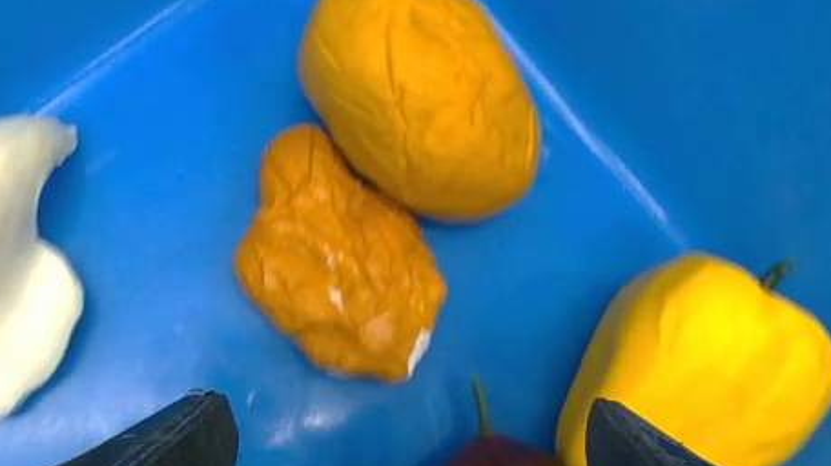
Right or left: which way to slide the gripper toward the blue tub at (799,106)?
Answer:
Should be right.
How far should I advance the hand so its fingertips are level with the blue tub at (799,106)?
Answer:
Still 4.9 inches.
